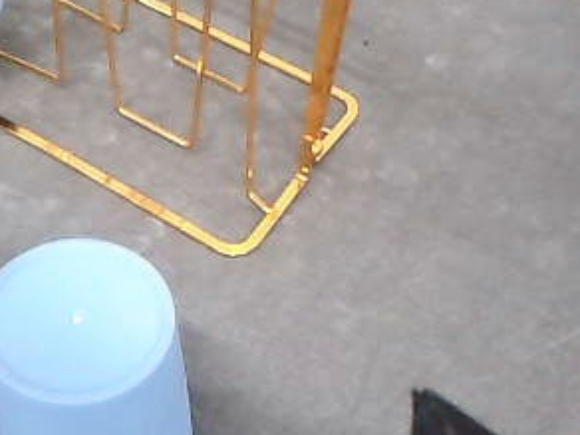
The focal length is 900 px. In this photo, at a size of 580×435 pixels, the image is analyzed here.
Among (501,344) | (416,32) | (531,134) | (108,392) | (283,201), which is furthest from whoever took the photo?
(416,32)

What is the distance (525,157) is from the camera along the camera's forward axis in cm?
47.0

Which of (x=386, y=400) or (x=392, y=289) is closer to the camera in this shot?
(x=386, y=400)

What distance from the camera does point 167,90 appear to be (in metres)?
0.467

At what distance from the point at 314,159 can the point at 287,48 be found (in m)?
0.093

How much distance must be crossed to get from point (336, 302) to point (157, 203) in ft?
0.312

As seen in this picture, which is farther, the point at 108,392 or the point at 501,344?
the point at 501,344

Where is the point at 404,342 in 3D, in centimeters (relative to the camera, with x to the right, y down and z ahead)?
(4.8, 5.3, 38.9)

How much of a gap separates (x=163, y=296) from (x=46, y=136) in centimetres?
20.5

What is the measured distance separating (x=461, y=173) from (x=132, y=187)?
0.538ft

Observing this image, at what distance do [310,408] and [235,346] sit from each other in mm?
40

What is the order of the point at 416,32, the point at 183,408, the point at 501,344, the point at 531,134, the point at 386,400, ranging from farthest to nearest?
the point at 416,32 > the point at 531,134 > the point at 501,344 > the point at 386,400 > the point at 183,408

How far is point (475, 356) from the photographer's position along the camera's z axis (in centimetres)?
38.9

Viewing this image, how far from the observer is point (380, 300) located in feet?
1.315

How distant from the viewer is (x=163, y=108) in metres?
0.458

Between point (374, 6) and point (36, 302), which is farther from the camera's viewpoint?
point (374, 6)

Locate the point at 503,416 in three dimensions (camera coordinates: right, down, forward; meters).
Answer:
(0.085, 0.080, 0.374)

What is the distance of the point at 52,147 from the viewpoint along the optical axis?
0.428 meters

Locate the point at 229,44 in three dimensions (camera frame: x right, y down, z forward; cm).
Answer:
(-3.4, -9.6, 49.6)

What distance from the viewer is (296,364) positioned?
37.4cm

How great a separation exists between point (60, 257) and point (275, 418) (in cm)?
13.4

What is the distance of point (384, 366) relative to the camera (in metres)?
0.380

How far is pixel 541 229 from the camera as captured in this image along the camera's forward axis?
17.34 inches
